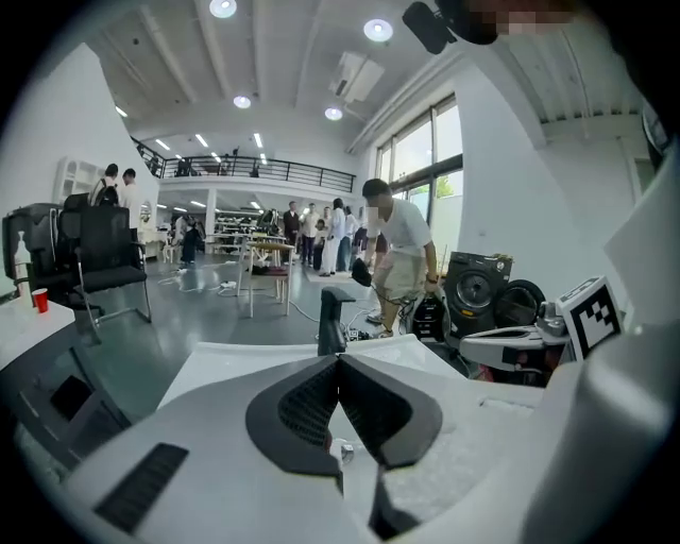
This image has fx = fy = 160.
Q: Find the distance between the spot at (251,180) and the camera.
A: 4.38 m
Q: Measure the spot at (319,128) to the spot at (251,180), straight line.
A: 3.11 m
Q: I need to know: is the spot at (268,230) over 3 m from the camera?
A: no
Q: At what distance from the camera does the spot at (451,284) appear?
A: 1.40 m
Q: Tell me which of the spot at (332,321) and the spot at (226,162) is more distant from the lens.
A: the spot at (226,162)
